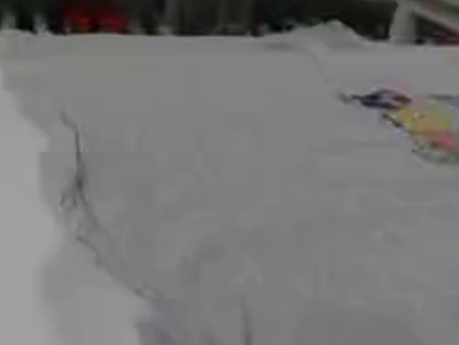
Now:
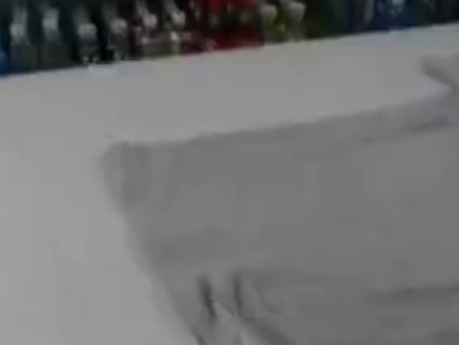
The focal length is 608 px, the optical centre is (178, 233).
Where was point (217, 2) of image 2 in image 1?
[92, 24]
